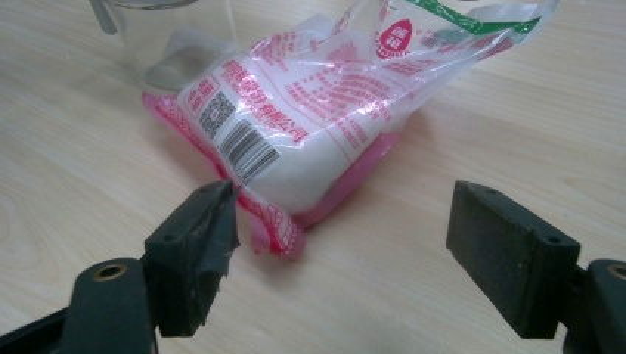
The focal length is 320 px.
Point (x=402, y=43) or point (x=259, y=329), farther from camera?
Point (x=402, y=43), I'd say.
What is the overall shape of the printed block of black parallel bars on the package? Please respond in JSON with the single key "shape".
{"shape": "rectangular"}
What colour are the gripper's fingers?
The gripper's fingers are black.
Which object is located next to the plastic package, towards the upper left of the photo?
A transparent container is next to the plastic package.
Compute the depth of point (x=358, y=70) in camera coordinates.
Maybe 0.175 m.
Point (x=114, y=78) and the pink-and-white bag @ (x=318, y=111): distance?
It comes to 0.213 m.
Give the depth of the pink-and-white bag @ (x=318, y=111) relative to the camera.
Depth: 0.159 m.
